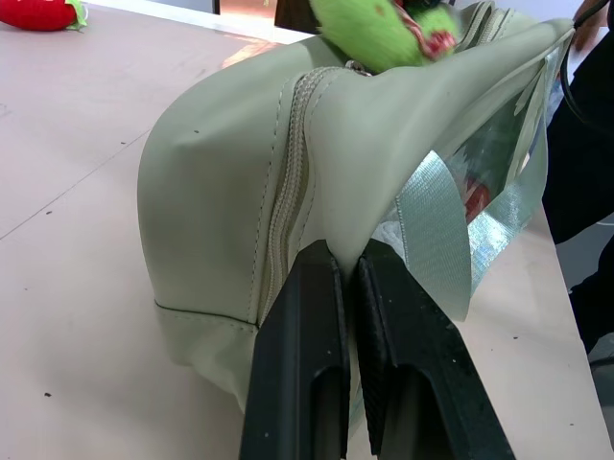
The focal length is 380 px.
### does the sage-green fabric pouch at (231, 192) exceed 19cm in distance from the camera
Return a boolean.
False

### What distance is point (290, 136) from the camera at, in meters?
0.107m.

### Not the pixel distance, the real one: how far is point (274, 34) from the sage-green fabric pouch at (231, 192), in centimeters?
63.8cm.

